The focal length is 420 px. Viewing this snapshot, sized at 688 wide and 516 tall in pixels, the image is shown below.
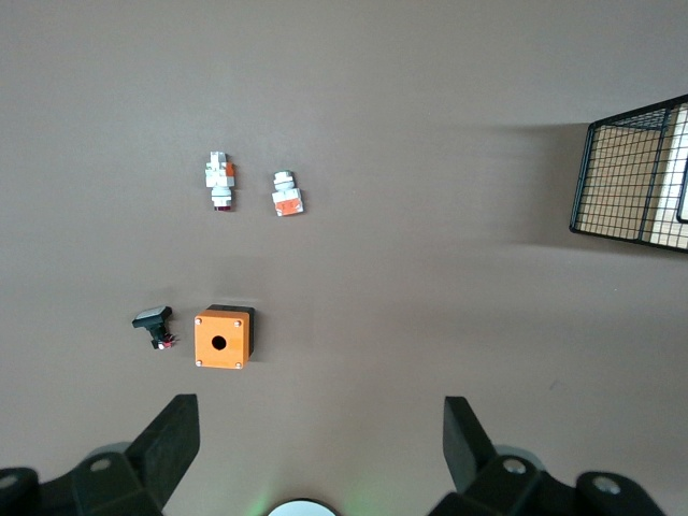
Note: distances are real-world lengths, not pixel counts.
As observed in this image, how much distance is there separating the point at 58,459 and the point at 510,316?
31.40 inches

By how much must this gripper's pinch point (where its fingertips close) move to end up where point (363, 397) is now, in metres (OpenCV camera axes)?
(0.037, 0.156, 0.511)

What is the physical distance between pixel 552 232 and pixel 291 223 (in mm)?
391

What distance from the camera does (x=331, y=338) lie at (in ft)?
2.168

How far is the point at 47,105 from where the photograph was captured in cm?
61.4

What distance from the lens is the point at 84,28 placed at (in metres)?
0.594

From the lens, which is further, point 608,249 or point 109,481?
point 608,249

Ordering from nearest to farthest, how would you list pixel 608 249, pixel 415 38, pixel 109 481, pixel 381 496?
pixel 109 481 → pixel 415 38 → pixel 608 249 → pixel 381 496

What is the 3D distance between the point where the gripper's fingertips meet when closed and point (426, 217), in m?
0.495

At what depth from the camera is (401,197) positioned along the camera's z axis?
0.620m

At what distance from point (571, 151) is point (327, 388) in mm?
518

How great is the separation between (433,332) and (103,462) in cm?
58.6

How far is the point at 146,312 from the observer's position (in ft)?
2.154

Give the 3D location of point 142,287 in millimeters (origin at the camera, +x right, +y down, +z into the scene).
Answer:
(-325, 40, 657)

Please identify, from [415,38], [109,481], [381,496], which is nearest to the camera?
[109,481]

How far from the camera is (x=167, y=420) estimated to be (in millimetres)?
128

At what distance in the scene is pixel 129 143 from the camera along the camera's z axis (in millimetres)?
620

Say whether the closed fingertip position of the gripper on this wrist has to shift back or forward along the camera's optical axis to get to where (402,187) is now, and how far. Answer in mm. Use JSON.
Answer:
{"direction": "forward", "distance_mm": 454}

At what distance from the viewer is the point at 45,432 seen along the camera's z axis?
70.6 cm

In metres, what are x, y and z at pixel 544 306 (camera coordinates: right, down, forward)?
(0.304, 0.068, 0.641)

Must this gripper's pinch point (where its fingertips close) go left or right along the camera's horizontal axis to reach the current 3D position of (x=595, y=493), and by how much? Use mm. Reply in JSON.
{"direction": "right", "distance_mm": 66}

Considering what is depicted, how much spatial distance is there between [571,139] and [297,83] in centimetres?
40.4

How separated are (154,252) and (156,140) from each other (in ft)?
0.556

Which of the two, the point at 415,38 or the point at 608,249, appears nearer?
the point at 415,38

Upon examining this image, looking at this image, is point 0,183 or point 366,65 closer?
point 366,65

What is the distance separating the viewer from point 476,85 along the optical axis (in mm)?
590

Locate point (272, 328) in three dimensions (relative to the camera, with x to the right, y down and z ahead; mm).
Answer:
(-119, 104, 661)
